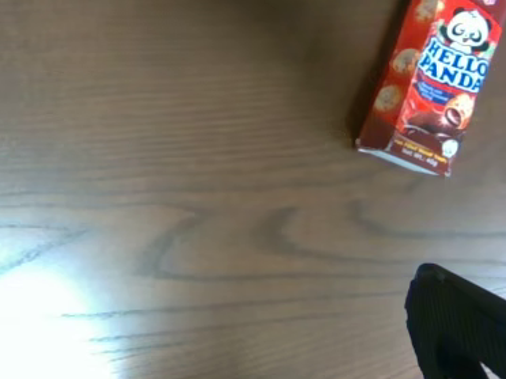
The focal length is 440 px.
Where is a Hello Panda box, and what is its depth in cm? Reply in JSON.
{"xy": [434, 75], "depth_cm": 32.1}
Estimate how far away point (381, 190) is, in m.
0.366
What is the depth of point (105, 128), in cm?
30.8
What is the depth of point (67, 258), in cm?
30.7
